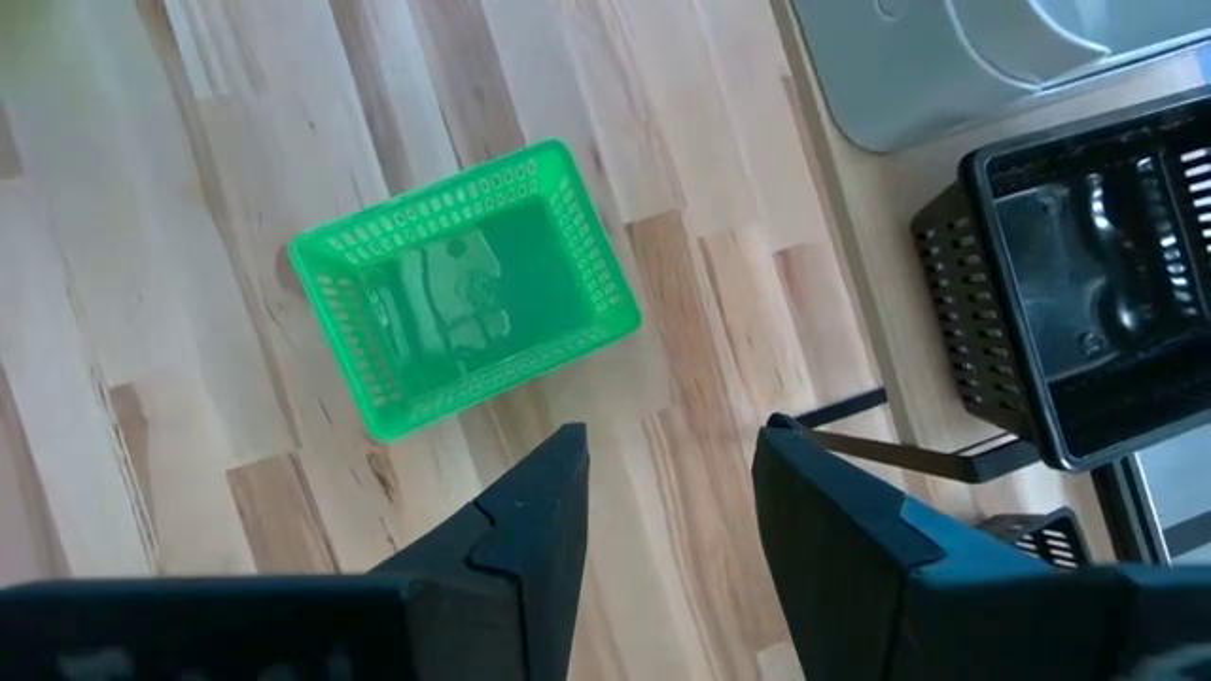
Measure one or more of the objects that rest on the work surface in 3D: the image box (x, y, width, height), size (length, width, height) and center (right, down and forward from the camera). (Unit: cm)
- green plastic basket: [290, 142, 351, 299]; [15.5, 11.6, 5.2]; [-7.5, -2.8, 35.3] cm

